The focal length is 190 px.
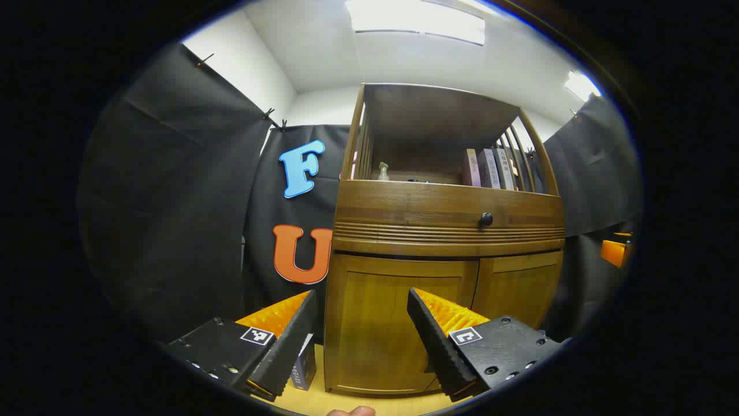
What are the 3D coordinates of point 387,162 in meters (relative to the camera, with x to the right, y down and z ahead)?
(0.087, -0.216, 0.753)

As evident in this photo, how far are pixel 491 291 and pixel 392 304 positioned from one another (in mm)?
188

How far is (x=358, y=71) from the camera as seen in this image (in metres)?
1.39

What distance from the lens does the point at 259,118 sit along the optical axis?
739 millimetres

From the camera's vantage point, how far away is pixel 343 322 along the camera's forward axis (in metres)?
0.28

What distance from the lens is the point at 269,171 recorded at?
81.7 centimetres

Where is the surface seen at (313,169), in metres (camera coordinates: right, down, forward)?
(-0.258, -0.214, 0.849)

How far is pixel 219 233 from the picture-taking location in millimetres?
556

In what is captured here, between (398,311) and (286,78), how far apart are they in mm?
2245

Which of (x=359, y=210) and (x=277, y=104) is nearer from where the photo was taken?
(x=359, y=210)

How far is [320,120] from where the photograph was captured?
1430 millimetres

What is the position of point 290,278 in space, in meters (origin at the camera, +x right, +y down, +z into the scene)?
(-0.339, 0.354, 0.721)

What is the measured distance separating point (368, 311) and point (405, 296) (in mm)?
71

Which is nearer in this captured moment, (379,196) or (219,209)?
(379,196)

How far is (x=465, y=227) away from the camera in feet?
0.94

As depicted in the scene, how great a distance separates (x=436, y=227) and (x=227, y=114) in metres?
0.94

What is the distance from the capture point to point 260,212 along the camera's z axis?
0.76 m

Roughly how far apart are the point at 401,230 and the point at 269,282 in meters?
0.73

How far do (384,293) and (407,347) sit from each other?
0.15 m

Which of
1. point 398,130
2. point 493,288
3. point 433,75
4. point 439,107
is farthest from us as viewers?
point 433,75

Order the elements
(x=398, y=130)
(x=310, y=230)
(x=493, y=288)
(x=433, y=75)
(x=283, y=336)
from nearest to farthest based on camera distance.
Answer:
(x=283, y=336)
(x=493, y=288)
(x=398, y=130)
(x=310, y=230)
(x=433, y=75)

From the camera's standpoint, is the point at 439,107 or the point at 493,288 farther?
the point at 439,107

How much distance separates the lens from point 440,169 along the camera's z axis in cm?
71.6
